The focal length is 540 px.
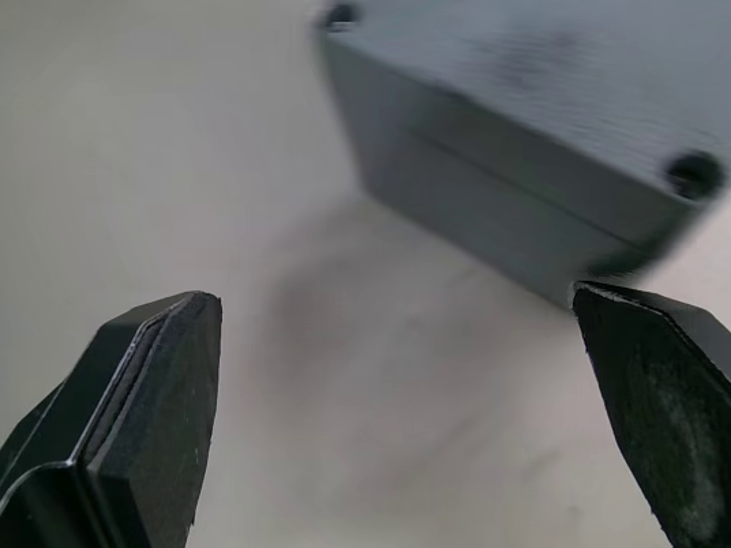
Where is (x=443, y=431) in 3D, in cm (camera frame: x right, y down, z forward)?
(1.7, 3.4, 11.8)

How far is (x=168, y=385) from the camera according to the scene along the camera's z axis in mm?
67

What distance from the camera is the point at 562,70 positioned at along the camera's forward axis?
8.2 cm

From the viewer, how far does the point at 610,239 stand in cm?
8.8

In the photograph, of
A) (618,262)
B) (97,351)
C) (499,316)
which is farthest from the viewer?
(499,316)

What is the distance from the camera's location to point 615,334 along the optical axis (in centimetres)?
8.8

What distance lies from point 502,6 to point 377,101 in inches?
1.03

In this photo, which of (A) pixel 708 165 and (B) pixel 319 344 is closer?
(A) pixel 708 165

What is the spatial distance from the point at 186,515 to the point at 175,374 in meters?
0.020

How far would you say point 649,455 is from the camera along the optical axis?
0.078 metres

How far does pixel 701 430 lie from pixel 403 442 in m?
0.064

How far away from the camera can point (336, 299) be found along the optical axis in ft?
0.439

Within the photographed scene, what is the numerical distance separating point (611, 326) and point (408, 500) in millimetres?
56

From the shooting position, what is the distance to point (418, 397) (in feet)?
0.401

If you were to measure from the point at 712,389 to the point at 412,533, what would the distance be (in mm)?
68

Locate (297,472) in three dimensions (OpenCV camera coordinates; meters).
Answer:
(-0.015, 0.044, 0.118)

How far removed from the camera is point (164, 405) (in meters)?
0.065

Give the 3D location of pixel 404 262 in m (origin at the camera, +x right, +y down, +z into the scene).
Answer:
(0.010, -0.003, 0.135)

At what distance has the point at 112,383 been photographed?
0.202 feet

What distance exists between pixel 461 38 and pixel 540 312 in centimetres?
6.4

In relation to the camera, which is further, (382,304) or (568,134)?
(382,304)

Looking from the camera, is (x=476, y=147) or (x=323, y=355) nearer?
(x=476, y=147)

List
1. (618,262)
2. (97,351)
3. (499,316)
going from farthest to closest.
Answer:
(499,316) > (618,262) > (97,351)
